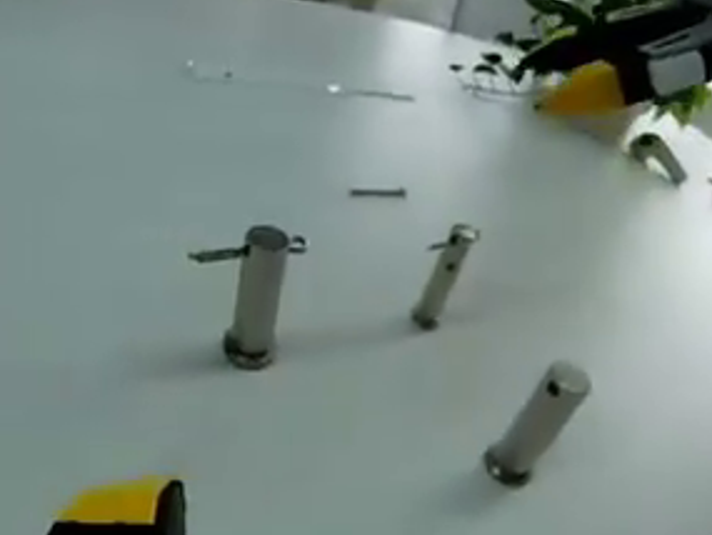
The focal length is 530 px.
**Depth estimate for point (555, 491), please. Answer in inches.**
8.8 in

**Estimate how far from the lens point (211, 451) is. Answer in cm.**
20.1 cm

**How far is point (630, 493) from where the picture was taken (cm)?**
22.8 cm

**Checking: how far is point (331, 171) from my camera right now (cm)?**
42.6 cm

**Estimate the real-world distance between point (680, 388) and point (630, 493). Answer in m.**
0.124 m

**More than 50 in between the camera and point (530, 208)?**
no

